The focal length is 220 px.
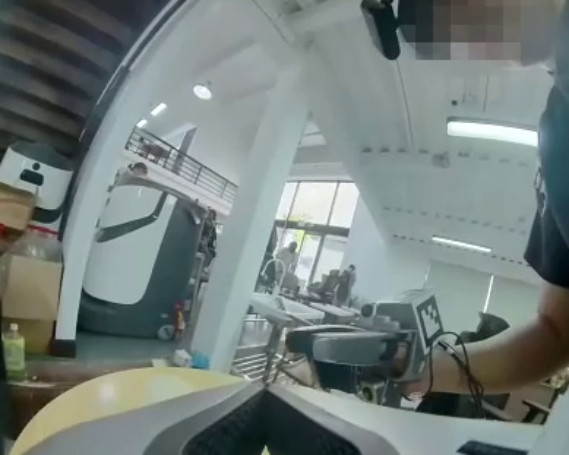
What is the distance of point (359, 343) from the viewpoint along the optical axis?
0.197 meters

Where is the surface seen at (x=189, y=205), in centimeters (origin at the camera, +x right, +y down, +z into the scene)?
(-64.5, -16.5, 145.0)

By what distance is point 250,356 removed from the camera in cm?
162.8

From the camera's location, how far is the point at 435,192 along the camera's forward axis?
3.153 m

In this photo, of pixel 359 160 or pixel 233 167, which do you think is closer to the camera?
pixel 359 160

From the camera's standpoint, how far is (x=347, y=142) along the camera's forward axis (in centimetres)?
258.3

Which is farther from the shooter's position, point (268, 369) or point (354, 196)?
point (354, 196)

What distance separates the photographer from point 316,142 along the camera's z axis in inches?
264.79

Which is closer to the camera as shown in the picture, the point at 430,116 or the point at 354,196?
the point at 430,116

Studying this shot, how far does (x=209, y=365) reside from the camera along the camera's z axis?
1.155 meters

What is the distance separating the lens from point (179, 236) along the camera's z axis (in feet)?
4.582

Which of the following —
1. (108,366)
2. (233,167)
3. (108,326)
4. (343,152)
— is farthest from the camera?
(233,167)

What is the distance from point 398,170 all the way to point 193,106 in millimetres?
6223

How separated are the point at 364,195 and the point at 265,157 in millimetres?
2517

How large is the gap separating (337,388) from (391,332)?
0.090m

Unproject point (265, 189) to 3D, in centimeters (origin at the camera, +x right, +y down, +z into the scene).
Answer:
(-11.9, -24.3, 141.4)

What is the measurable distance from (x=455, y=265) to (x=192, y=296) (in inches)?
233.51

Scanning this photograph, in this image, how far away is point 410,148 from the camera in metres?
2.515

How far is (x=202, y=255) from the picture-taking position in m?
1.887

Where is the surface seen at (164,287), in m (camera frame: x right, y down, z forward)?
(-0.799, 0.379, 1.306)

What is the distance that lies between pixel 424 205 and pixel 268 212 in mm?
3367

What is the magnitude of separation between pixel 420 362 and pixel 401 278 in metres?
5.841

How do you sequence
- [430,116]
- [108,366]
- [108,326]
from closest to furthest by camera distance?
[108,366], [108,326], [430,116]
